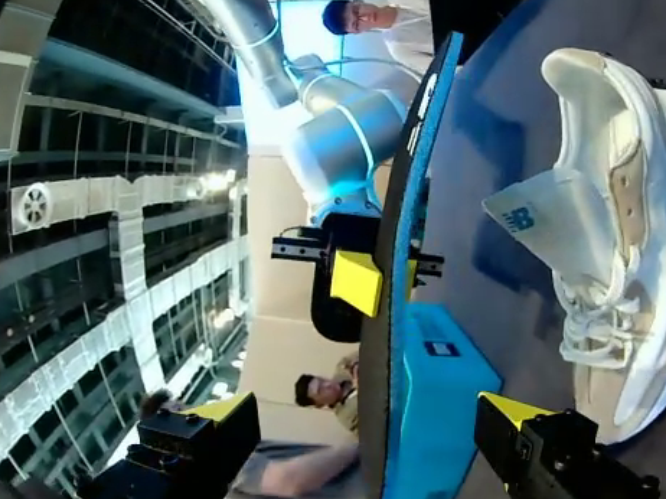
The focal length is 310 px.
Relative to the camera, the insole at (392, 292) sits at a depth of 12 cm.
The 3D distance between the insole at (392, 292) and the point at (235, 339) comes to 732 cm.
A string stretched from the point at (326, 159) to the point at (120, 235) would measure 479 cm.
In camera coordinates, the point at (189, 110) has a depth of 517 cm.
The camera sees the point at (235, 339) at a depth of 674 cm.
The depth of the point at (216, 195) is 655 cm.
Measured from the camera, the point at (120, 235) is 386 cm away.
